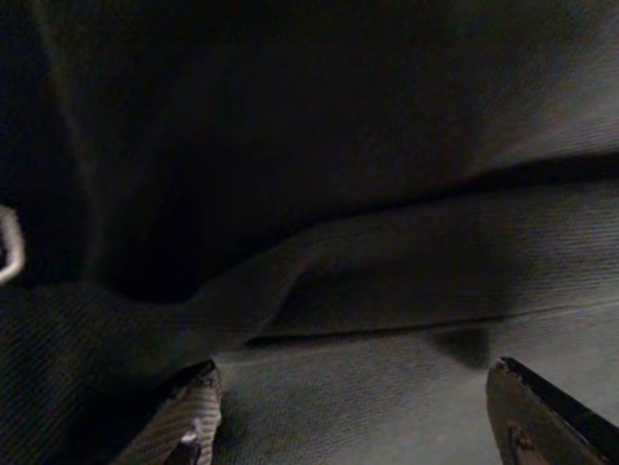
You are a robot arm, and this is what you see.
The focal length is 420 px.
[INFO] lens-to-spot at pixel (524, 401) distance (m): 0.07
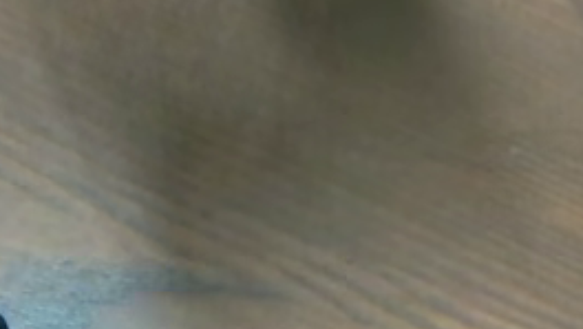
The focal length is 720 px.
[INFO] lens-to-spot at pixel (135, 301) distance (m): 0.29
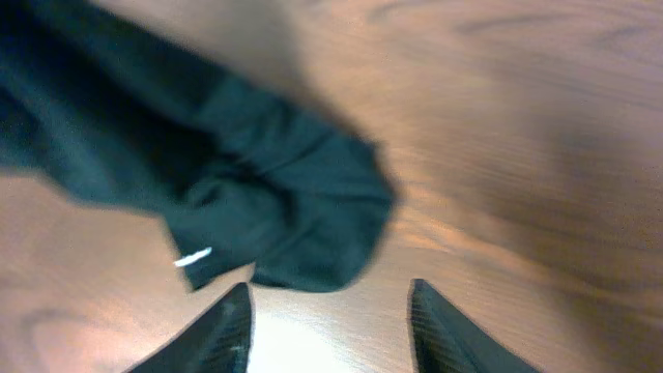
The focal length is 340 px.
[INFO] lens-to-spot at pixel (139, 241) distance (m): 0.35
